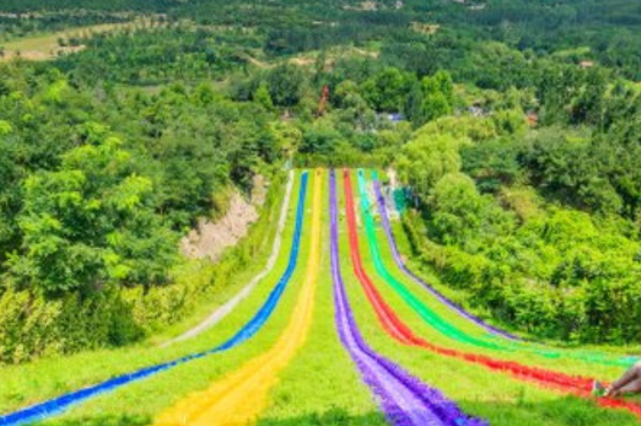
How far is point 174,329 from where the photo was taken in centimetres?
2597

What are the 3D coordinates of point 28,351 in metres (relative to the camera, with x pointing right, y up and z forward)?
(-9.14, -4.39, 16.62)

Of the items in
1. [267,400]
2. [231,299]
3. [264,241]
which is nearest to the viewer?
[267,400]

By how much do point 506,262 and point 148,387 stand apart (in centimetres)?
2839

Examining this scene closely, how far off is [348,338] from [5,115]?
84.7ft

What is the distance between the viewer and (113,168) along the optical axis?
83.5 feet

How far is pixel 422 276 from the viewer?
4339 centimetres

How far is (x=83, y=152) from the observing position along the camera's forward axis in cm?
2334

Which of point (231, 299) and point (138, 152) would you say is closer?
point (231, 299)

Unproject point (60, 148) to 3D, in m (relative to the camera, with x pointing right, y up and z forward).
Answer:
(-13.55, 3.23, 28.80)

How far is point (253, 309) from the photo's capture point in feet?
106

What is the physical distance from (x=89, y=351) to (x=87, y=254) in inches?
181

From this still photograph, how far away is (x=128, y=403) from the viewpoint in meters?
9.67

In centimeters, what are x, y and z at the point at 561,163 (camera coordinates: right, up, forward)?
(2624, 527, 5726)

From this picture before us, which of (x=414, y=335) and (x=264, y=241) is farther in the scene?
(x=264, y=241)

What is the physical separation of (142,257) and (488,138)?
62.3 m

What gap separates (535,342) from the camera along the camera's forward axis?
79.7 feet

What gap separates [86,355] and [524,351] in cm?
1527

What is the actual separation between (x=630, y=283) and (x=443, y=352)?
400 inches

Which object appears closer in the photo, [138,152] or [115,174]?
[115,174]

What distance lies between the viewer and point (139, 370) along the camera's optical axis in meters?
14.1

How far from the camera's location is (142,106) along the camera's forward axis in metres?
75.7

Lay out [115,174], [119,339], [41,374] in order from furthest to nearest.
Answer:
[115,174] → [119,339] → [41,374]
